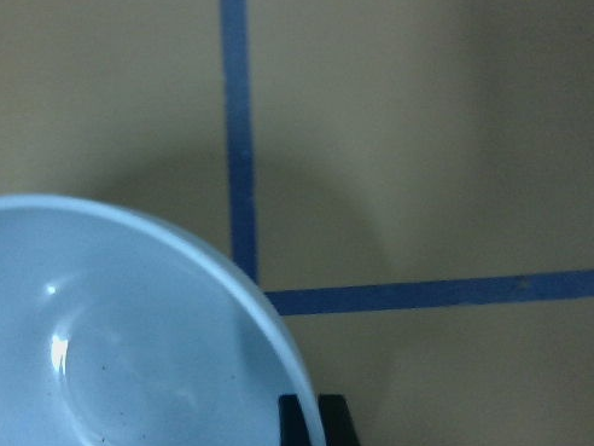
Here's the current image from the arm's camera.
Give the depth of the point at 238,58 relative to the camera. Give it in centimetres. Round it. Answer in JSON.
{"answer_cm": 20}

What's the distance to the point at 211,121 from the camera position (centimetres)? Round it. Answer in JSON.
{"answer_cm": 21}

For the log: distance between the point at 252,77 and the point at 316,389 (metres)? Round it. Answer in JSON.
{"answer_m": 0.12}

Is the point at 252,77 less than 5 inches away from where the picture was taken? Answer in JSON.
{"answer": false}

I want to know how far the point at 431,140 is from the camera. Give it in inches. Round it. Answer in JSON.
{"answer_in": 8}

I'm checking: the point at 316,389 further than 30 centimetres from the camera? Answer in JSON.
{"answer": false}

